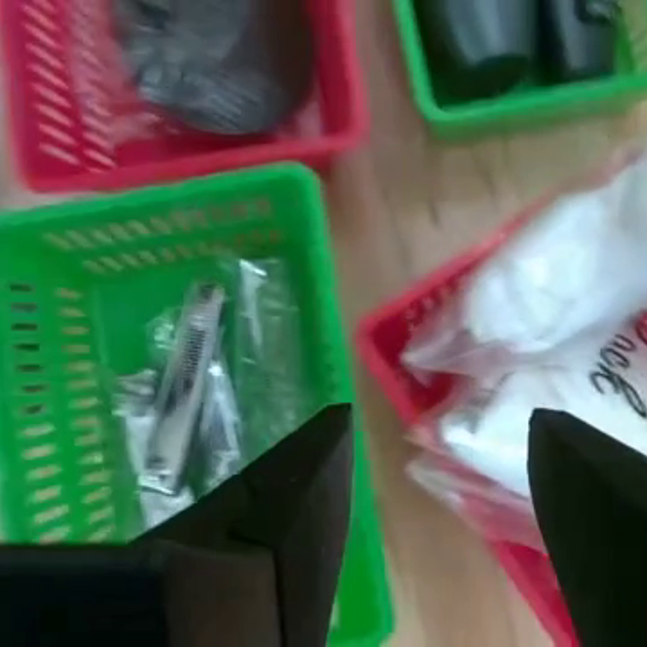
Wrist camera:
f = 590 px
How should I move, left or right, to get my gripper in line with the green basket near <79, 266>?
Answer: Left
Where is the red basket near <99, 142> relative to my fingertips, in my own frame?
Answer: Left: 0.120 meters / up: 0.043 meters / forward: 0.138 meters
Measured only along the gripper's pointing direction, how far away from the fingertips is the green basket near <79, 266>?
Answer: Around 0.115 meters
